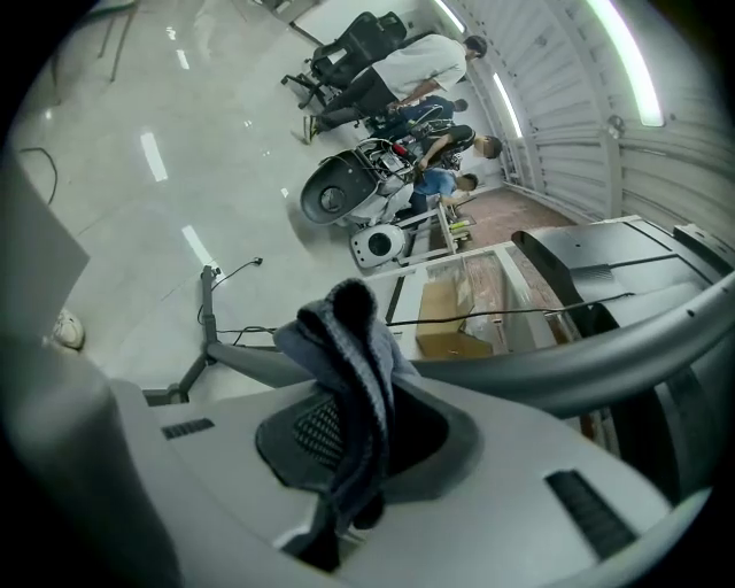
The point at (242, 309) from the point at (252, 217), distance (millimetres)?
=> 513 millimetres
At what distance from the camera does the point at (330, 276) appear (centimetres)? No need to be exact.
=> 121 centimetres
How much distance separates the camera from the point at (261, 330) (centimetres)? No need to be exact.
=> 71 centimetres
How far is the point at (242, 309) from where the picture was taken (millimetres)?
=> 669 millimetres
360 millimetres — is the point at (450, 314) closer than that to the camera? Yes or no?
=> no
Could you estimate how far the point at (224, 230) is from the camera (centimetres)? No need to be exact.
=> 66 centimetres
